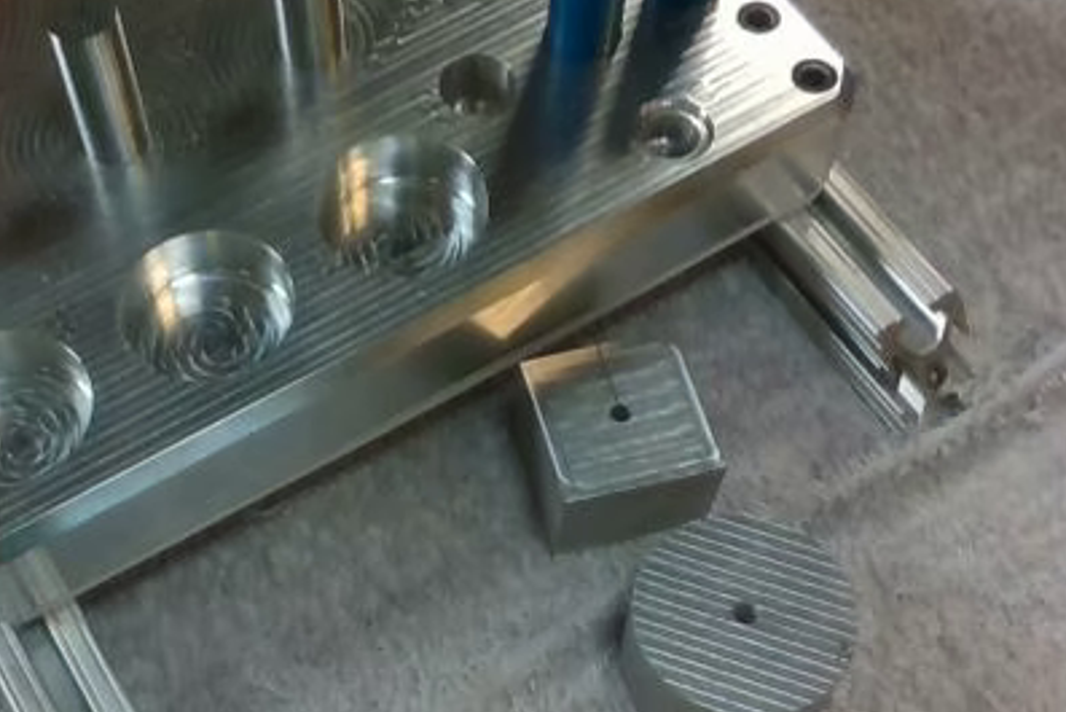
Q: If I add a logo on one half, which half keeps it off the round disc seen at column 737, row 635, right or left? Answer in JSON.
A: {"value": "left"}
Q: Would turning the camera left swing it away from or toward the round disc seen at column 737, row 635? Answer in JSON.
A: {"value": "away from"}
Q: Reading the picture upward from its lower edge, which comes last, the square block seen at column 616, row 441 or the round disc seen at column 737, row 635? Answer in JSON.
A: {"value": "the square block"}
